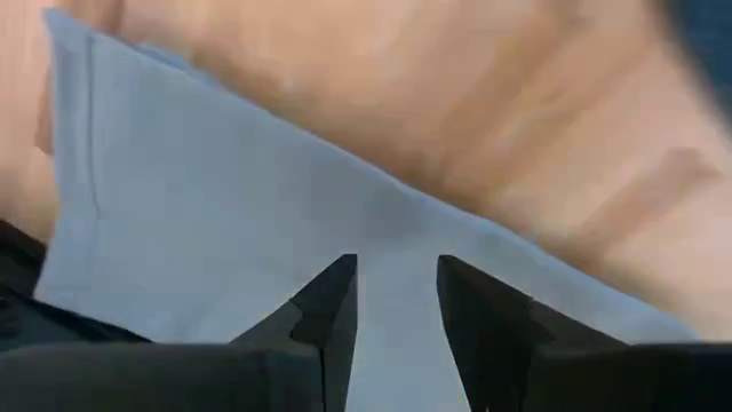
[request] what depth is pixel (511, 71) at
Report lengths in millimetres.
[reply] 102 millimetres.
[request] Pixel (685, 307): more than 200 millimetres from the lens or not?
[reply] No.
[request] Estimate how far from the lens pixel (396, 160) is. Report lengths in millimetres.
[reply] 120 millimetres.
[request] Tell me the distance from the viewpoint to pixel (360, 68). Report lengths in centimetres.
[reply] 10.8 centimetres.
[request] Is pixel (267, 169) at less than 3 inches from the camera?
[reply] No.
